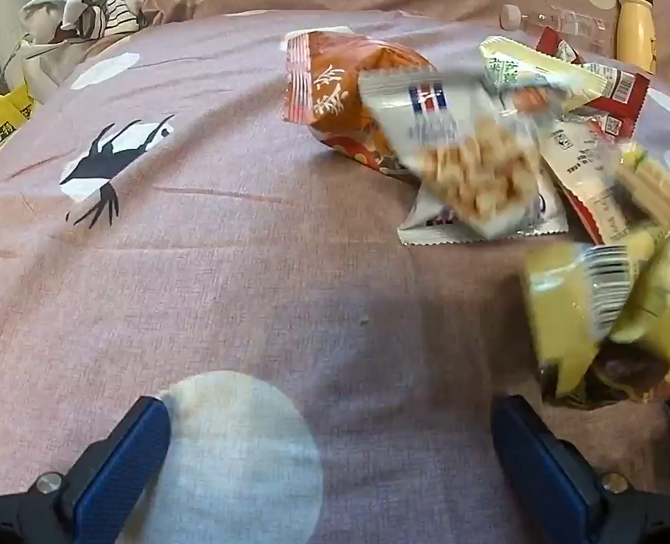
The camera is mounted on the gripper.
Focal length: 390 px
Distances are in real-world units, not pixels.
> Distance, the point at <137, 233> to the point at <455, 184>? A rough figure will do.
Close to 13 centimetres.
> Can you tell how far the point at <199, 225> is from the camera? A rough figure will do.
It's about 15 centimetres away.
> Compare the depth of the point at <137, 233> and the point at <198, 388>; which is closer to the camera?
The point at <198, 388> is nearer.
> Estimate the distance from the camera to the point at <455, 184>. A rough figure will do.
Looks like 12 centimetres.
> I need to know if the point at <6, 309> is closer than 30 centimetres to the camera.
yes
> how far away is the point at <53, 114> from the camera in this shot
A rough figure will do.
About 23 centimetres.
